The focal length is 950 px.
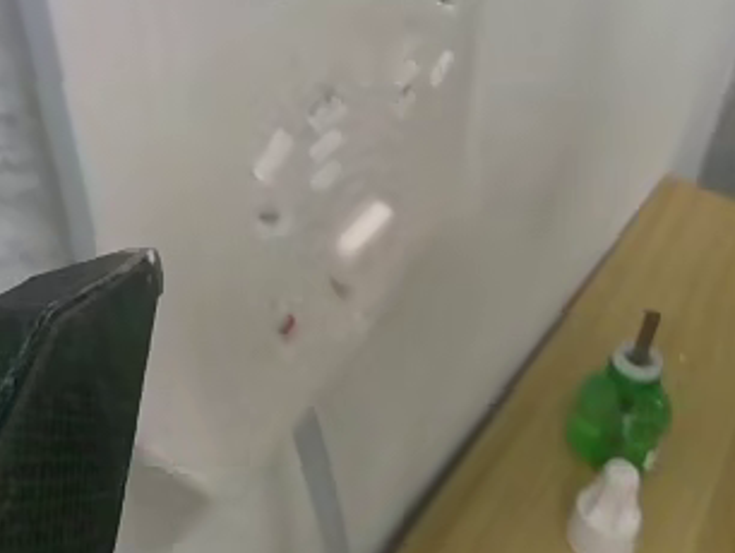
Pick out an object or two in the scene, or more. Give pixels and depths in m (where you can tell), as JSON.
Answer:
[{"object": "white cap", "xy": [601, 513], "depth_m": 0.371}, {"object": "small green bottle", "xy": [620, 400]}]

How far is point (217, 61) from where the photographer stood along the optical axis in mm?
126

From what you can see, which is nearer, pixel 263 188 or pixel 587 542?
pixel 263 188

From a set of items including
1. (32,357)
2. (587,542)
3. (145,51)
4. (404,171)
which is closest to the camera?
(32,357)

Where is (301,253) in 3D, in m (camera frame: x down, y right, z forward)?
(-0.004, -0.012, 0.169)

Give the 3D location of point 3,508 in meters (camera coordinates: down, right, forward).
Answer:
(0.016, -0.025, 0.068)

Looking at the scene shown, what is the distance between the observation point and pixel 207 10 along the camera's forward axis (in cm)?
12.0

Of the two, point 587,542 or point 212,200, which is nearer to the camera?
point 212,200

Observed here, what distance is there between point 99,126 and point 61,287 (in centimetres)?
3.1

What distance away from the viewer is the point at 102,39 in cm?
10.6

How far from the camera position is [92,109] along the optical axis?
11.0 centimetres

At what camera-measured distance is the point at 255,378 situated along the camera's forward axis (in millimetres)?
175

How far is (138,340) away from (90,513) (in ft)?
0.066

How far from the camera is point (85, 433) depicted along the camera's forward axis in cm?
8.3

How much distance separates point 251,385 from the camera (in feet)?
0.575

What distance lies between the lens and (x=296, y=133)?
0.151m

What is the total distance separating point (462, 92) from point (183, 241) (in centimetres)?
8.7

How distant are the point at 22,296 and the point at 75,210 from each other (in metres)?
0.040
